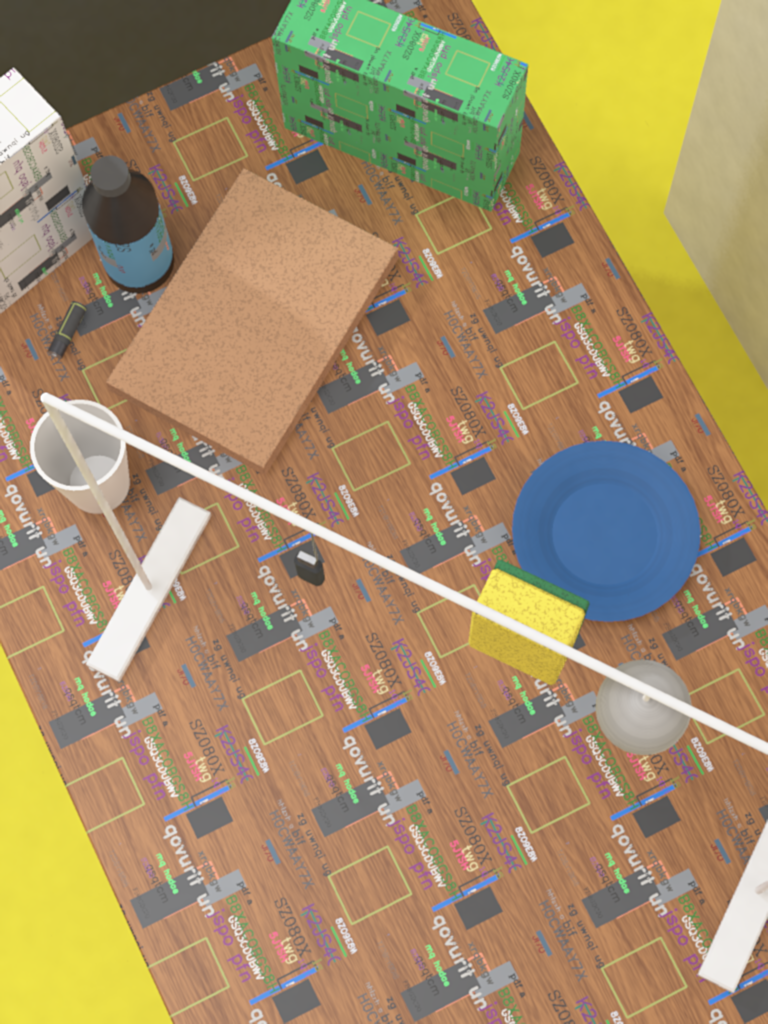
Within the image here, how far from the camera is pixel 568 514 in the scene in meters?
1.669

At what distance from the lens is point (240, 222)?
5.670 feet

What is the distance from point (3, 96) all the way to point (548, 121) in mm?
1362

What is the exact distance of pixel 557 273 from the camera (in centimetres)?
173.5

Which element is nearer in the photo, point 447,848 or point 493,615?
point 493,615

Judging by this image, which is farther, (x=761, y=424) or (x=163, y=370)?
(x=761, y=424)

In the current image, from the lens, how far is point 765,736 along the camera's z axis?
1.618 metres

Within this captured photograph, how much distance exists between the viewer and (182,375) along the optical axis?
1.690 m

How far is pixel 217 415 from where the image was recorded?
167.9 cm

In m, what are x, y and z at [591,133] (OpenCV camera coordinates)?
(0.290, -0.529, 2.785)

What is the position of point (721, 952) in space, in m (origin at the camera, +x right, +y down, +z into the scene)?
(0.264, 0.345, 1.559)

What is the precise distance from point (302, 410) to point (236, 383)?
6.0cm

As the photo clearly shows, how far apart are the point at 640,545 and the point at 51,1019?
3.869 feet

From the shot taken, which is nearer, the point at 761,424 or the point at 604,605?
the point at 604,605

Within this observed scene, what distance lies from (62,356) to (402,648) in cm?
38.8

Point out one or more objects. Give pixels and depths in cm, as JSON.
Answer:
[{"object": "battery", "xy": [67, 329], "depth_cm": 171.4}, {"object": "USB stick", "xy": [309, 569], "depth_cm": 125.8}]

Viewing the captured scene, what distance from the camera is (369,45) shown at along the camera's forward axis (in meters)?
1.622

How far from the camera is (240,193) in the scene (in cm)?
173.6
